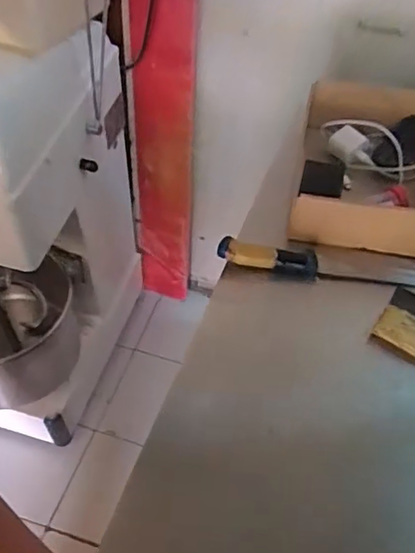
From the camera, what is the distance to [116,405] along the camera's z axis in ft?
4.85

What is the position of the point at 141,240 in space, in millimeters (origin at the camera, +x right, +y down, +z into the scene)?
(-198, -76, 1616)

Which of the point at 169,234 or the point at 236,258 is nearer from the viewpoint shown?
the point at 236,258

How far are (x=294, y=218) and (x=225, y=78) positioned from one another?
792 millimetres

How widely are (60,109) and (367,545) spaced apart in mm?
957

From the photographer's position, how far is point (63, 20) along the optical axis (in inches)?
42.76

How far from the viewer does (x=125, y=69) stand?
51.96 inches

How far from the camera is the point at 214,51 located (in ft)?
4.53

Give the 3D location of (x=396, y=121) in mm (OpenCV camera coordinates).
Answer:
(286, -215, 908)

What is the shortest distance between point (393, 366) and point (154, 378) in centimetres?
102.3

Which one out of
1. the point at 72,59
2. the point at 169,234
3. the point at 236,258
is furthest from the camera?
the point at 169,234

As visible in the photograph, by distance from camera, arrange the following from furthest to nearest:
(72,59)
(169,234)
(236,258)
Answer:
(169,234), (72,59), (236,258)

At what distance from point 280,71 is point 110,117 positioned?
0.40m

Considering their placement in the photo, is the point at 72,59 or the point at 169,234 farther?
the point at 169,234

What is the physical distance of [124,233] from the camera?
1.48 m

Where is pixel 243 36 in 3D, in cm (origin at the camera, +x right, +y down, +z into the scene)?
(7.3, -49.1, 134.9)

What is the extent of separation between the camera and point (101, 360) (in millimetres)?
1543

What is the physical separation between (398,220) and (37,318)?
0.97 m

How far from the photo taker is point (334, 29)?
4.048 ft

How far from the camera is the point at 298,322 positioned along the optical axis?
66.0 cm

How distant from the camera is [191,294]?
70.66 inches

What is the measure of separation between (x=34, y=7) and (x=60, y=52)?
0.426 feet
